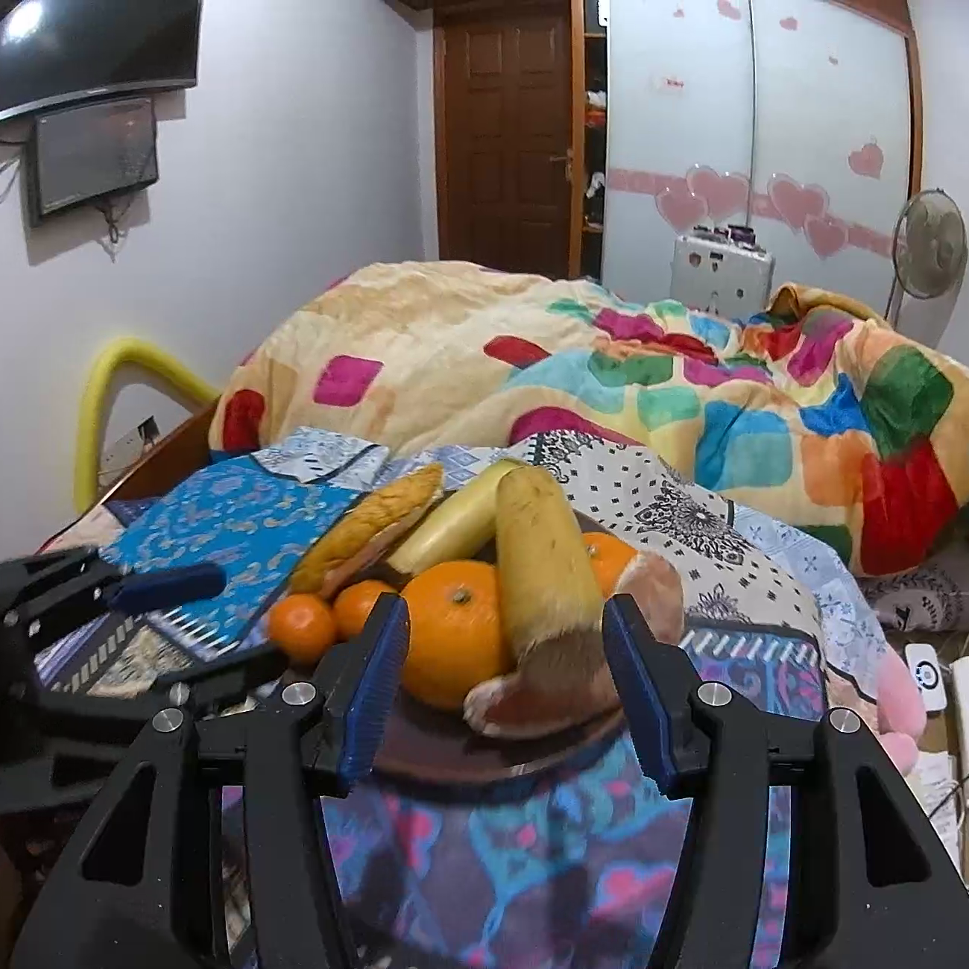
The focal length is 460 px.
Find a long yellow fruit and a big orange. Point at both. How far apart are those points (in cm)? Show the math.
Long yellow fruit: at (460, 526), depth ≈ 24.8 cm
Big orange: at (455, 640), depth ≈ 16.8 cm
Offset across the image ≈ 3.8 cm
Depth offset = 24.8 - 16.8 = 8.0 cm
Total distance = √(offset across the image² + depth offset²) = √(3.8² + 8.0²) = 8.9 cm
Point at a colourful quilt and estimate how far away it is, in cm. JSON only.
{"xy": [803, 411], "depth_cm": 51.5}
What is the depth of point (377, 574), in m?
0.227
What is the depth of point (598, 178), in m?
1.571
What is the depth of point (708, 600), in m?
0.241
